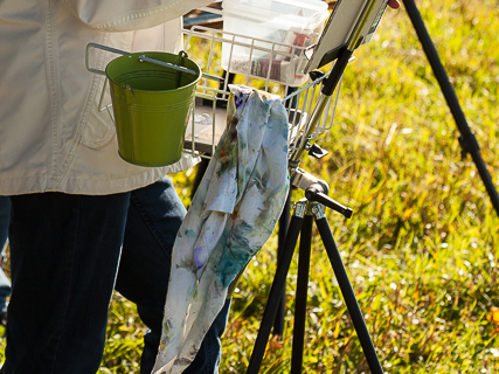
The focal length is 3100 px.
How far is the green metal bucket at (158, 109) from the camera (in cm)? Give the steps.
Endpoints: (156, 52), (156, 167)
True size ≈ 15.6 cm
Apparent size = 167 - 52 = 115 px
Distance from the camera = focal length · true size / apparent size = 3100 · 15.6 / 115 = 420.5 cm
